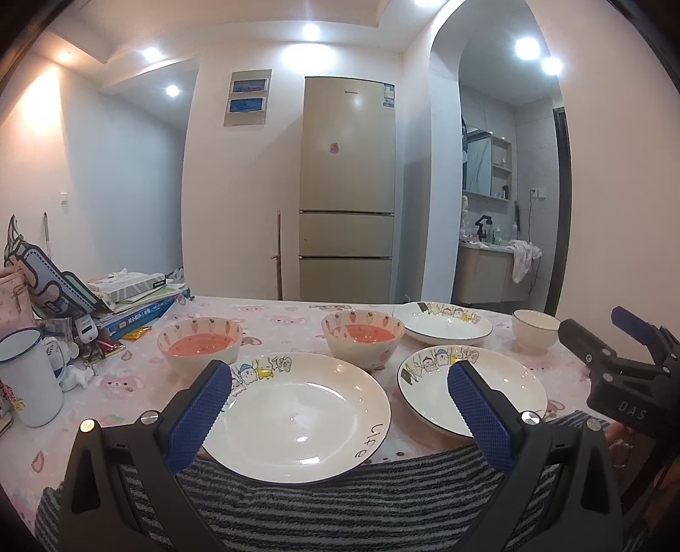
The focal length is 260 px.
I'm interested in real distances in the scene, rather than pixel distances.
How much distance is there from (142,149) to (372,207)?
120.86 inches

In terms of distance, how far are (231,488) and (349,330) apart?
0.314m

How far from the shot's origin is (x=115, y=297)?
40.0 centimetres

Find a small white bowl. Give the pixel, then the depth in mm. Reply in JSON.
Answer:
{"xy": [536, 331], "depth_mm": 360}

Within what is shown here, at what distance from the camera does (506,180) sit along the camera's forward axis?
1.909 meters

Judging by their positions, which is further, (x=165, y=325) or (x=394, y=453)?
(x=165, y=325)

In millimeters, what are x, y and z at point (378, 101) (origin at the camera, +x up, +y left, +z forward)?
(1045, -221, 1194)

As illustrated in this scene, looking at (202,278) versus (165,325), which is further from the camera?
(202,278)

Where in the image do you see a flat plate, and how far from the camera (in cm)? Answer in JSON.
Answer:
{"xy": [298, 421], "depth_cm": 25.4}

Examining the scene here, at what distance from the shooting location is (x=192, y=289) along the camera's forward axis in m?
1.810

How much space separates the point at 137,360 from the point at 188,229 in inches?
66.80

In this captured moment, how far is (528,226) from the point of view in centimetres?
187.7

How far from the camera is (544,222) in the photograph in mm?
1672

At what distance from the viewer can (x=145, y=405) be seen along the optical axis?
0.743ft

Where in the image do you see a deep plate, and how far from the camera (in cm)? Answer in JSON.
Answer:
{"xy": [442, 398], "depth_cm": 28.4}

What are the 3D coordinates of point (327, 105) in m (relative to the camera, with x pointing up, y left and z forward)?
(0.984, 0.064, 1.173)

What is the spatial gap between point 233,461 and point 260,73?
2245mm

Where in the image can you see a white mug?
[30, 378]

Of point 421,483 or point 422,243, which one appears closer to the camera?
point 421,483

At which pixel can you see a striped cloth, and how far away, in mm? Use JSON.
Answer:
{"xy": [340, 505], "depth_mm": 126}

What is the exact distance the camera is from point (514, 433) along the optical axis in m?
0.055

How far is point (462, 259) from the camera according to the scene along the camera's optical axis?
1652 mm
